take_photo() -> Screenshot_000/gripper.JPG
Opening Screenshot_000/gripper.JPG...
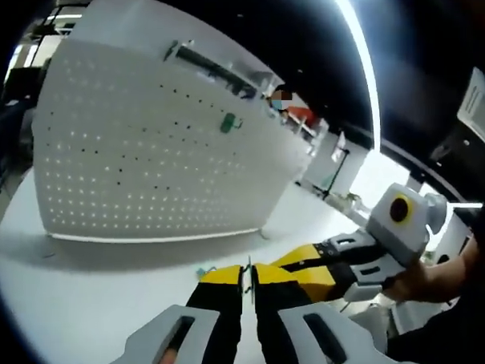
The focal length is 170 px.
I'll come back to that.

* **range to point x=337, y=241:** 14.1 centimetres
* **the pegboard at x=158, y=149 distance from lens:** 27.2 centimetres
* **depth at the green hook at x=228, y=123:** 33.3 centimetres
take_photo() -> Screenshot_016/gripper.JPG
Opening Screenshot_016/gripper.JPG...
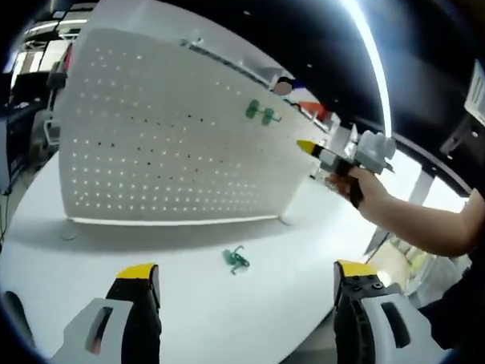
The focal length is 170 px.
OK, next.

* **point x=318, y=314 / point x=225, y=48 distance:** 325.1 centimetres
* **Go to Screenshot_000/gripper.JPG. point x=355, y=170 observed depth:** 441.2 centimetres
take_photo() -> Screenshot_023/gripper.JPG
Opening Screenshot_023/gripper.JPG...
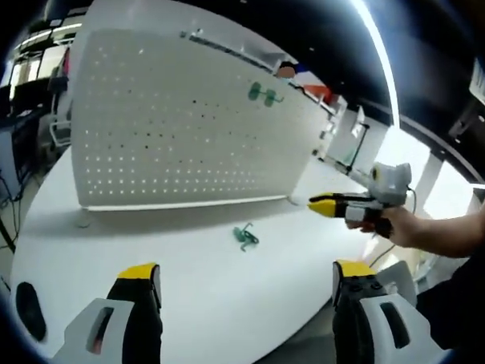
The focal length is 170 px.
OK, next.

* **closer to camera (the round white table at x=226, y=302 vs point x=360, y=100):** The round white table at x=226, y=302
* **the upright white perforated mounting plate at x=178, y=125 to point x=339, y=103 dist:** 496.7 centimetres
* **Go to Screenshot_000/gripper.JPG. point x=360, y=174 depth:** 425.7 centimetres
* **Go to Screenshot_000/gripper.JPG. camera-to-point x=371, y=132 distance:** 358.6 centimetres
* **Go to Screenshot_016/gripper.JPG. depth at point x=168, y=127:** 27.5 centimetres
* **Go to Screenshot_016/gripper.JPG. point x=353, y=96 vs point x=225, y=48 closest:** Point x=225, y=48
